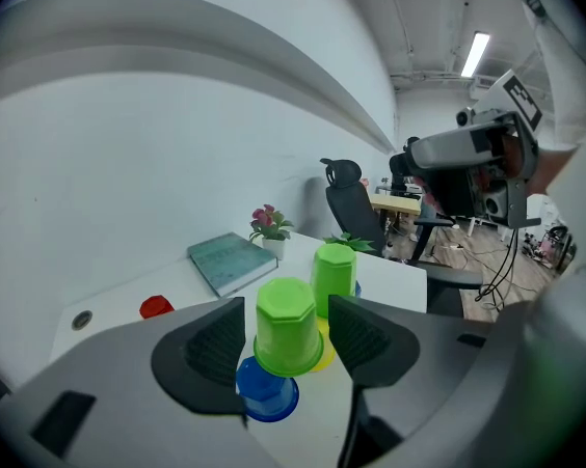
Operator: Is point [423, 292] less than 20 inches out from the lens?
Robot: yes
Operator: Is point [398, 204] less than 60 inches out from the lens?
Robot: yes
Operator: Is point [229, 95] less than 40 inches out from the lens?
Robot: yes
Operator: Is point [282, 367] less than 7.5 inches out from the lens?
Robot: yes
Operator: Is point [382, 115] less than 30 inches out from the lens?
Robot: no
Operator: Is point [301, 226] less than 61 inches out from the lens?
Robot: yes
